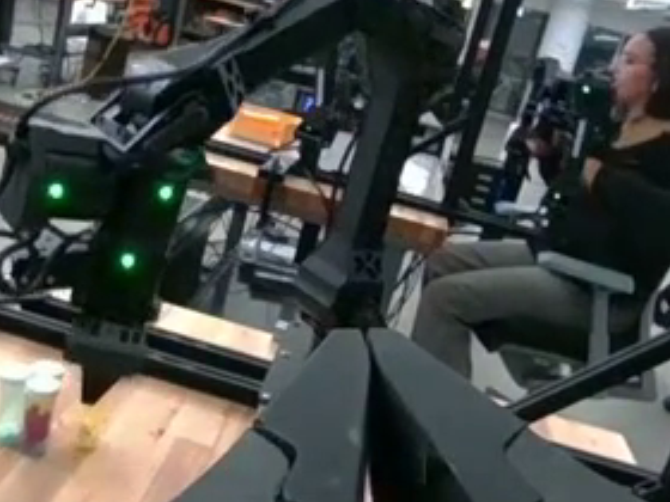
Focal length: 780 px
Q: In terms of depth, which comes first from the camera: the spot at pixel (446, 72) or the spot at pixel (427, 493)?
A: The spot at pixel (427, 493).
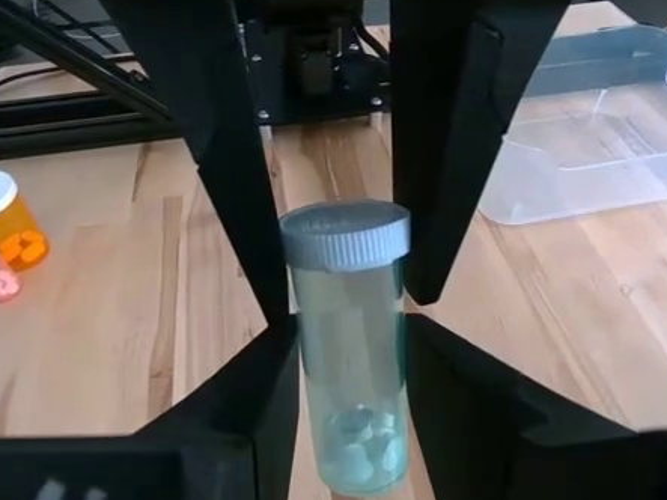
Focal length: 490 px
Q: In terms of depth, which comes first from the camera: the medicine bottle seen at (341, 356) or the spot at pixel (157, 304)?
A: The medicine bottle seen at (341, 356).
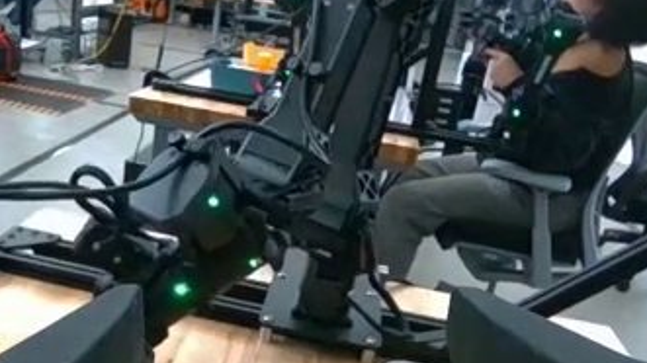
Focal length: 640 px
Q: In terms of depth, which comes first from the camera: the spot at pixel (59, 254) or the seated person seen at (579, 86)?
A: The spot at pixel (59, 254).
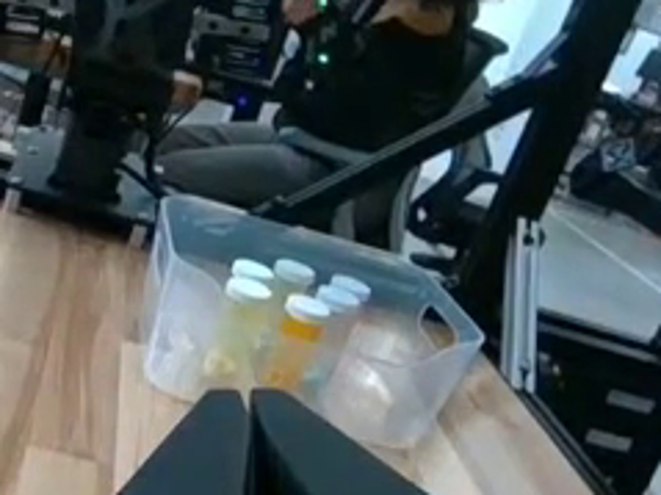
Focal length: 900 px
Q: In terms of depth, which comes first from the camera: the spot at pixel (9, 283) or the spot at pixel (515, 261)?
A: The spot at pixel (9, 283).
